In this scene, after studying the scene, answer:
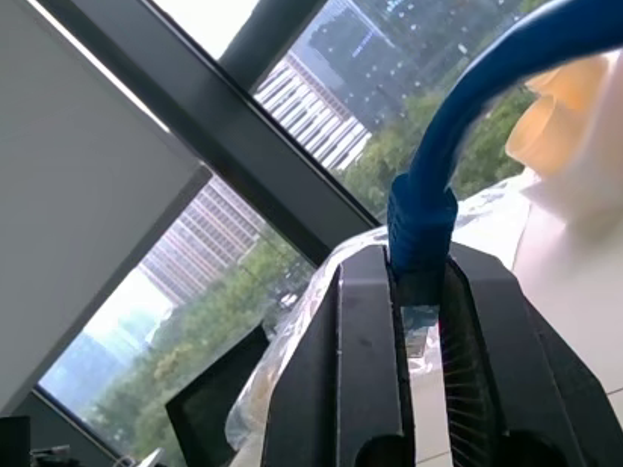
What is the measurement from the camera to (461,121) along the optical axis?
0.216ft

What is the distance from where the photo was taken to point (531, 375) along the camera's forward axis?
64 millimetres

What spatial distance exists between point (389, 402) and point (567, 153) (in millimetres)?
462

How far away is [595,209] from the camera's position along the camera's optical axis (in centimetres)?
44.3

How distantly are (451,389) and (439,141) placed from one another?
33 mm

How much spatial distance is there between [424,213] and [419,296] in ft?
0.056

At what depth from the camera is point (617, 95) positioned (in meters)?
0.436

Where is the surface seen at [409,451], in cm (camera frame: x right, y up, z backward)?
(1.0, -2.2, -6.1)

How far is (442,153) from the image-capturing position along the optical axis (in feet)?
0.229

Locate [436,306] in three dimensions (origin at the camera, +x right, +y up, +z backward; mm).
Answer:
(19, -11, -90)

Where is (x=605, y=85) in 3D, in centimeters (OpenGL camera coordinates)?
(22.8, 11.5, -44.1)

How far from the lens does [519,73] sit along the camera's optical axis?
2.38 inches

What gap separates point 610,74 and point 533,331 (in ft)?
1.458

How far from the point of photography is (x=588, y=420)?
2.40 inches

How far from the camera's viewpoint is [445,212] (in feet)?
0.253

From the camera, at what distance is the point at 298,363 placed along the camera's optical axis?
0.229ft
